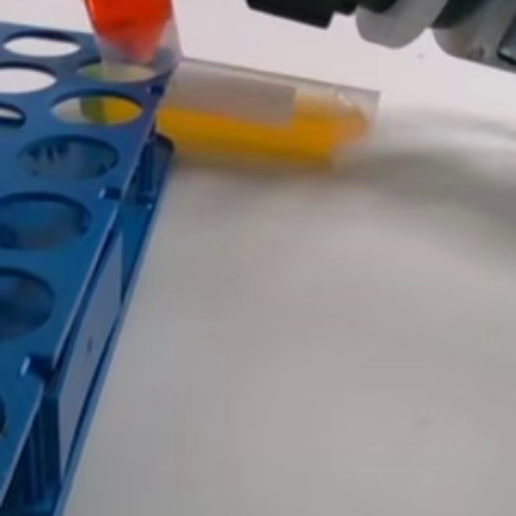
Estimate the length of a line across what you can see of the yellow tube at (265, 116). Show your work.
Actual size ~ 3.6 cm
Edges: (258, 162), (273, 75)
Size in the image = sqrt((273 - 258)**2 + (162 - 75)**2) = 88 px
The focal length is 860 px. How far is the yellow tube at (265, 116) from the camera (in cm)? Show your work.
Distance = focal length * actual size / size in the image = 860 * 3.6 / 88 = 35.2 cm
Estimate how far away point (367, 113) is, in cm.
34.4
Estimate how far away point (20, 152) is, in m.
0.241
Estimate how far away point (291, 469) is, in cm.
20.7
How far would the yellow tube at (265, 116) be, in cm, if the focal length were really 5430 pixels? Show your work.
Distance = focal length * actual size / size in the image = 5430 * 3.6 / 88 = 222.1 cm
